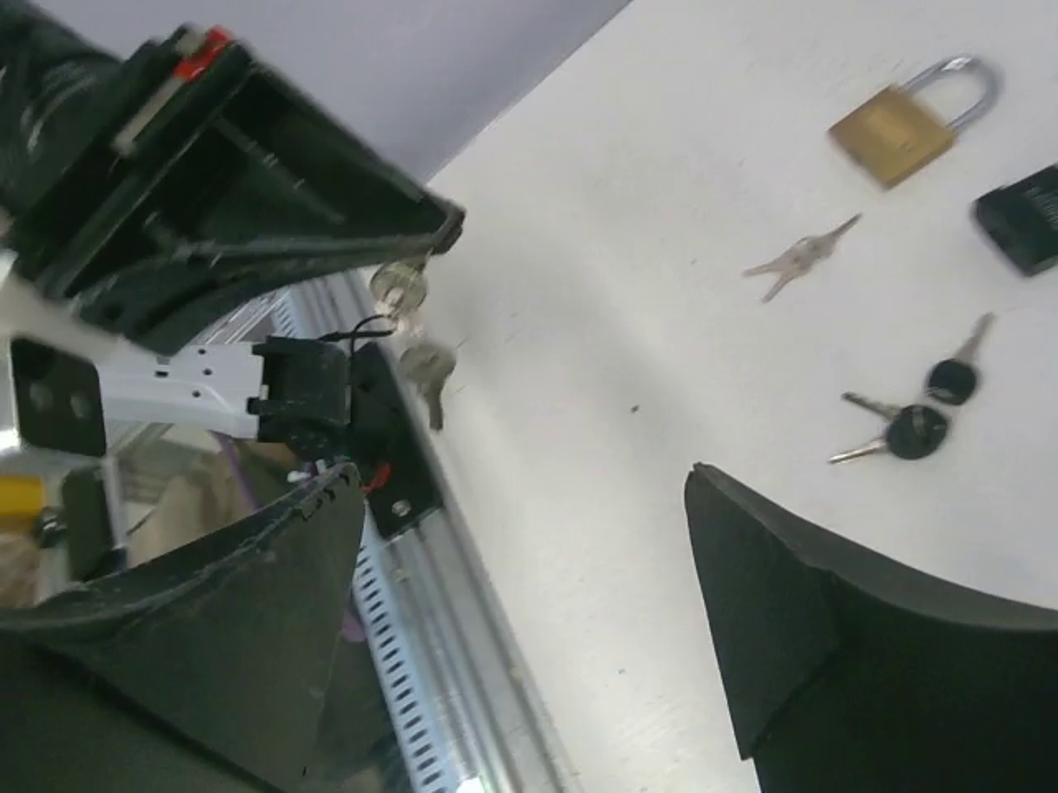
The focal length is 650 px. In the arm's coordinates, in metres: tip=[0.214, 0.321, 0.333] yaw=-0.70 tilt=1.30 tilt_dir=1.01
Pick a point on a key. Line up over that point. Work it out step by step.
Key: at (953, 380)
Going straight down, the gripper lands at: (763, 594)
Offset right in the image ≈ 0.129 m
Offset up in the image ≈ 0.117 m
Image right, in the arm's axes = (cos(yaw), sin(yaw)) = (cos(-0.70), sin(-0.70)) = (0.765, -0.644)
Image up, in the arm's axes = (-sin(yaw), cos(yaw)) = (0.644, 0.765)
Move = offset right · image right + offset up · image up = 0.129 · (0.765, -0.644) + 0.117 · (0.644, 0.765) = (0.174, 0.006) m
Goal = tip + move = (0.214, 0.321) + (0.174, 0.006) = (0.388, 0.327) m
Length of the move = √(0.174² + 0.006²) = 0.174 m
Lined up before the move (within 0.02 m)? 0.174 ≥ 0.02, so no
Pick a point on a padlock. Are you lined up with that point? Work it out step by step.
Padlock: at (890, 132)
Going straight down, the gripper lands at: (763, 594)
Offset right in the image ≈ 0.131 m
Offset up in the image ≈ 0.301 m
Image right, in the arm's axes = (cos(yaw), sin(yaw)) = (cos(-0.70), sin(-0.70)) = (0.765, -0.644)
Image up, in the arm's axes = (-sin(yaw), cos(yaw)) = (0.644, 0.765)
Move = offset right · image right + offset up · image up = 0.131 · (0.765, -0.644) + 0.301 · (0.644, 0.765) = (0.294, 0.146) m
Goal = tip + move = (0.214, 0.321) + (0.294, 0.146) = (0.508, 0.467) m
Length of the move = √(0.294² + 0.146²) = 0.328 m
Lined up (within 0.02 m)? 0.328 ≥ 0.02, so no
